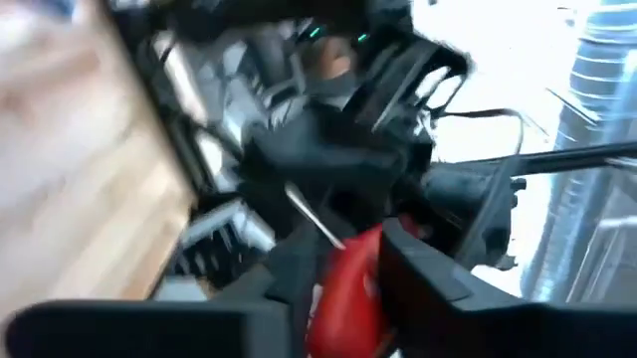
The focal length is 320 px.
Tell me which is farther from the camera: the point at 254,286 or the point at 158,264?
the point at 158,264

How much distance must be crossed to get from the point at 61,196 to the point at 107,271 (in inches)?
4.65

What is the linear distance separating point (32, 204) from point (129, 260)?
15.6cm

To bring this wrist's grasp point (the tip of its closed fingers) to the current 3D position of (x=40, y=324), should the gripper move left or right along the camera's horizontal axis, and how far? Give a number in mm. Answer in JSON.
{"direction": "left", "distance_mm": 41}

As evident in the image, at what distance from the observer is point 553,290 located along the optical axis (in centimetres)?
295.0

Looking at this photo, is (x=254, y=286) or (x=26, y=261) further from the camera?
(x=26, y=261)

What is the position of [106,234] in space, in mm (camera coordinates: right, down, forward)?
(-287, 71, 430)

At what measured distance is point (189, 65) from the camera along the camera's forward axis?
0.630 meters

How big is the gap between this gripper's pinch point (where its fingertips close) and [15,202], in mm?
387

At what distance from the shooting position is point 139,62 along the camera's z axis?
20.34 inches

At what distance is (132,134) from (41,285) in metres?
0.239

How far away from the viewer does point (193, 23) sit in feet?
1.632

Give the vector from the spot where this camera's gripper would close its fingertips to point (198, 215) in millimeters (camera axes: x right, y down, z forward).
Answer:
(-258, 49, 546)

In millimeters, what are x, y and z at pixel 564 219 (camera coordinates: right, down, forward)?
(2061, 317, 2690)

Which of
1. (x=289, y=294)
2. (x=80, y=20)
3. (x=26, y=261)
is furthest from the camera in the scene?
(x=80, y=20)

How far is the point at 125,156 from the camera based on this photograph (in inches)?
18.76

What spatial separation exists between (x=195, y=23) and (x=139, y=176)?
0.832 ft

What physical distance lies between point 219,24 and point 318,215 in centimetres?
43.5

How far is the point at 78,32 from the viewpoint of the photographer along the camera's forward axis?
0.416 m

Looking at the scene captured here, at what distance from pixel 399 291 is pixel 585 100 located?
2787 mm

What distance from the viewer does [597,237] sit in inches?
99.79

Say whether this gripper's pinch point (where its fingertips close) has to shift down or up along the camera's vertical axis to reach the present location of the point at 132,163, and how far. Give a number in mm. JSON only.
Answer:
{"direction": "up", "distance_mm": 47}

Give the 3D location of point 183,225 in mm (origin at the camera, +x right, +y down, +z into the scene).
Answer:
(-257, 82, 603)

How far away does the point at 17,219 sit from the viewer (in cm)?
32.6

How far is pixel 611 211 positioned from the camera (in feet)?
7.912

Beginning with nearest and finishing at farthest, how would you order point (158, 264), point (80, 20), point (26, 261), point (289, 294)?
1. point (289, 294)
2. point (26, 261)
3. point (80, 20)
4. point (158, 264)

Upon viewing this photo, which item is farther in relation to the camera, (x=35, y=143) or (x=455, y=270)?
(x=35, y=143)
